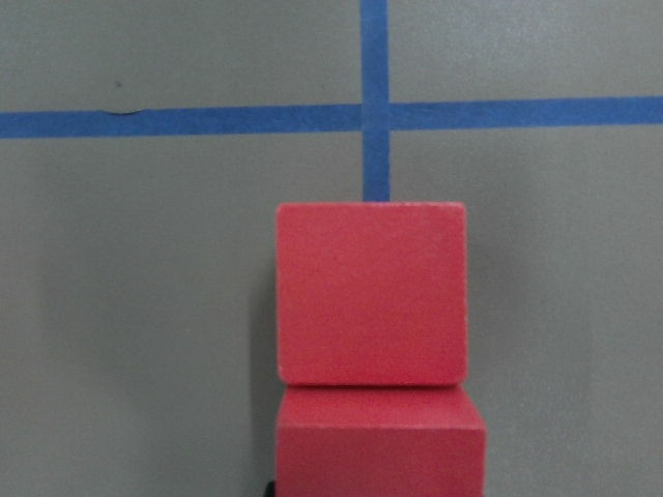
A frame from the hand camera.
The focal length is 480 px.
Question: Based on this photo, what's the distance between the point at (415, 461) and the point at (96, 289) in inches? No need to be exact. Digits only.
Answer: 5

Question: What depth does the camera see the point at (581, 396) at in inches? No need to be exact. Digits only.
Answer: 7

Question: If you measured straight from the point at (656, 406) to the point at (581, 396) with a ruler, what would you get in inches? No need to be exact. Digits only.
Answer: 1

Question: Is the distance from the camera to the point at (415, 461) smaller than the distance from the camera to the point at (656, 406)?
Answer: Yes.

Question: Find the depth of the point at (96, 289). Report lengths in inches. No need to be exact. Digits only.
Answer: 7

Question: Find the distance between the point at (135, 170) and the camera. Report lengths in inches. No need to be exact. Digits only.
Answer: 7

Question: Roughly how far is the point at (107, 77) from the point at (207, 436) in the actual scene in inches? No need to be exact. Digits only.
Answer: 6

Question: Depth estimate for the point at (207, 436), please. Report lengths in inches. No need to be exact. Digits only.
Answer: 7

